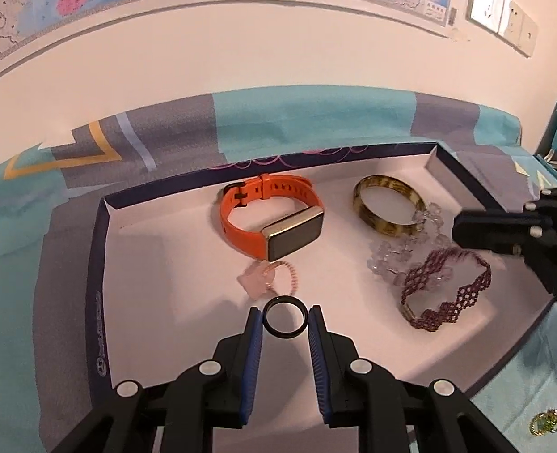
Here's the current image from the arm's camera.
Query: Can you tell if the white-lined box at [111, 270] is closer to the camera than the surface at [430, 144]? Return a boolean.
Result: True
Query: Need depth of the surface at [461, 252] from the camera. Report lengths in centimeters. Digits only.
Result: 16.4
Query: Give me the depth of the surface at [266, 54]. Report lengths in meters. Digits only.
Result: 0.233
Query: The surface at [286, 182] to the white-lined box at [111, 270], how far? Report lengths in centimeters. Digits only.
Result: 13.2
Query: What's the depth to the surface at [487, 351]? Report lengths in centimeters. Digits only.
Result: 12.6
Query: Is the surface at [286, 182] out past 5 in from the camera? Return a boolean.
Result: True
